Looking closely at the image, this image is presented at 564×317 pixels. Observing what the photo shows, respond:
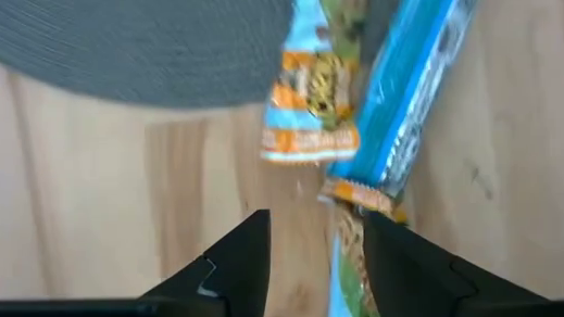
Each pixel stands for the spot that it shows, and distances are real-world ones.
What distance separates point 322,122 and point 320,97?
1.1cm

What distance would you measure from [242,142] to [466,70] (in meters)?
0.12

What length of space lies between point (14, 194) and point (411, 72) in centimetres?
20.1

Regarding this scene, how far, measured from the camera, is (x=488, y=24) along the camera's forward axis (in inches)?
7.14

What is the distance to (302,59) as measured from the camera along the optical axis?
0.515ft

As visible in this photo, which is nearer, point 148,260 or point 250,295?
point 250,295

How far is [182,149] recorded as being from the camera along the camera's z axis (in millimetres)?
176

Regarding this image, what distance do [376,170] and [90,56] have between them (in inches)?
5.87

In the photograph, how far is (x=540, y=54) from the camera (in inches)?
7.21

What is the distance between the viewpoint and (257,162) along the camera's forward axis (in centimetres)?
17.7

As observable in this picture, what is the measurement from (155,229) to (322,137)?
0.312ft

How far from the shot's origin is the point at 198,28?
0.17 m

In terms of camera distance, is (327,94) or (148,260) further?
(148,260)

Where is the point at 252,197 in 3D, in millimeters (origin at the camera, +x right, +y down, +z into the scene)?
(-15, 19, 178)

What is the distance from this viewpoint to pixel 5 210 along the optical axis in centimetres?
17.3

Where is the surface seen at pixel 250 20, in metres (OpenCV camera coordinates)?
(-0.016, -0.068, 0.175)

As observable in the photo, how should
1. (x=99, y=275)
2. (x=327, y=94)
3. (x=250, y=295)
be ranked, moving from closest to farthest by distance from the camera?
(x=250, y=295) → (x=327, y=94) → (x=99, y=275)

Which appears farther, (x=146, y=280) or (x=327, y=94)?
(x=146, y=280)

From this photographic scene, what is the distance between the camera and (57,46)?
171mm

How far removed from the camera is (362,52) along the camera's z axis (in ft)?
0.59

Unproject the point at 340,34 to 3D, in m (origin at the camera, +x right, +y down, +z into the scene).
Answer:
(0.026, -0.056, 0.159)

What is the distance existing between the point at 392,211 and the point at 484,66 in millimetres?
90

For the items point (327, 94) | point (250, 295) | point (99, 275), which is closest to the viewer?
point (250, 295)
